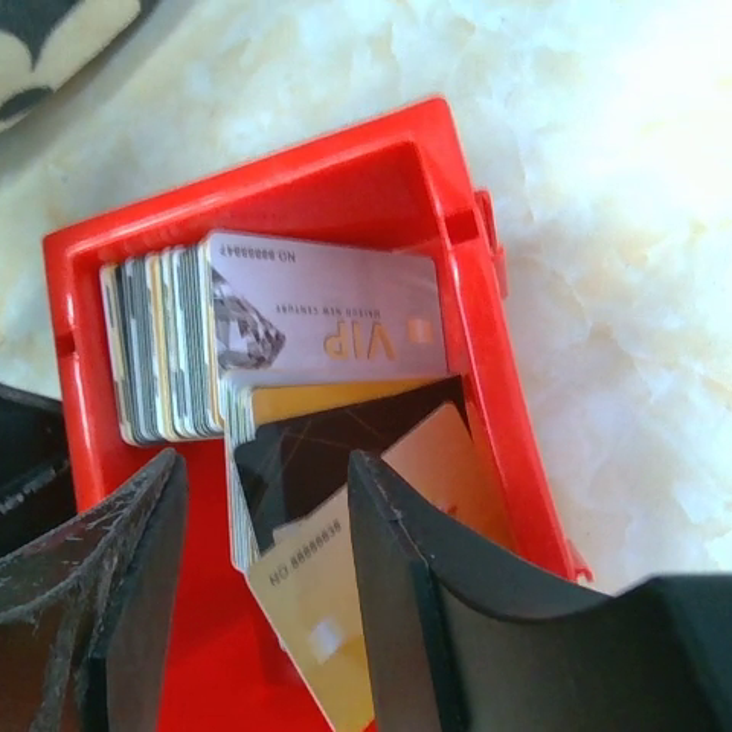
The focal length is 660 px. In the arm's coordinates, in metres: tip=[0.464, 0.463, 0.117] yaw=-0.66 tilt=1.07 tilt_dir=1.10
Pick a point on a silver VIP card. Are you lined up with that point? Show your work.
Silver VIP card: pixel (327, 321)
Going straight down, the gripper lands at: (297, 464)
Error right in the picture ≈ 0.003 m
Error up in the picture ≈ 0.042 m
Picture right, in the arm's axes = (cos(yaw), sin(yaw)) = (cos(-0.66), sin(-0.66)) = (0.790, -0.613)
Picture up, in the arm's axes = (-sin(yaw), cos(yaw)) = (0.613, 0.790)
Move = error right × picture right + error up × picture up = 0.003 × (0.790, -0.613) + 0.042 × (0.613, 0.790) = (0.028, 0.031) m
Goal = tip + move = (0.464, 0.463) + (0.028, 0.031) = (0.492, 0.494) m
Distance to move = √(0.028² + 0.031²) = 0.042 m
Lined up (within 0.02 m)? 0.042 ≥ 0.02, so no
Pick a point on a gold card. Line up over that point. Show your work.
Gold card: pixel (319, 586)
Going straight down, the gripper lands at: (297, 464)
Error right in the picture ≈ 0.005 m
Error up in the picture ≈ -0.030 m
Picture right, in the arm's axes = (cos(yaw), sin(yaw)) = (cos(-0.66), sin(-0.66)) = (0.790, -0.613)
Picture up, in the arm's axes = (-sin(yaw), cos(yaw)) = (0.613, 0.790)
Move = error right × picture right + error up × picture up = 0.005 × (0.790, -0.613) + (-0.030) × (0.613, 0.790) = (-0.014, -0.027) m
Goal = tip + move = (0.464, 0.463) + (-0.014, -0.027) = (0.450, 0.436) m
Distance to move = √((-0.014)² + (-0.027)²) = 0.030 m
Lined up to begin with (within 0.02 m)? 0.030 ≥ 0.02, so no
